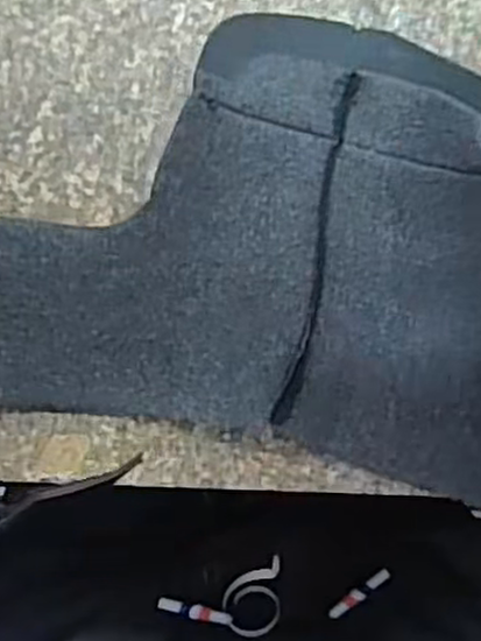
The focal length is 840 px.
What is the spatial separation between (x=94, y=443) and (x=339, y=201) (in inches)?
5.14

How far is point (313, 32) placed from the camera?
1.102 feet

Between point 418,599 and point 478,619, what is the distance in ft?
0.111

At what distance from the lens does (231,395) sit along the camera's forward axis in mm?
312

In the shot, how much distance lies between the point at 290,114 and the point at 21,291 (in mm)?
121

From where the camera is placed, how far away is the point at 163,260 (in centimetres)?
32.3

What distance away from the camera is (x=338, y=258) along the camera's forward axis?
32.4 centimetres

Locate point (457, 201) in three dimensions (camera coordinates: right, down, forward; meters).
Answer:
(0.081, -0.045, 0.318)

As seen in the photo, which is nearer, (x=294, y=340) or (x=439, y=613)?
(x=294, y=340)

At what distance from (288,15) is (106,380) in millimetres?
157

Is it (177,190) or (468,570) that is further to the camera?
(468,570)

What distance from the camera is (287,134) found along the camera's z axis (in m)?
0.328

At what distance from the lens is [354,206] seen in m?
0.327

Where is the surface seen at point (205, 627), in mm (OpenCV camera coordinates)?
(-18, 154, 413)

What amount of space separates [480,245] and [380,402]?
2.77 inches

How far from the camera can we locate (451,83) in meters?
0.322

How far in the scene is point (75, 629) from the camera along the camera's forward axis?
0.422 m

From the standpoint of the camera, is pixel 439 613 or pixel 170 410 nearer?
pixel 170 410

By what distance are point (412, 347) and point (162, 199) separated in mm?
111

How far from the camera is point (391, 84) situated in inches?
12.96

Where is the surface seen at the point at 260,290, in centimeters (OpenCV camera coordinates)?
(0.8, -1.1, 31.9)
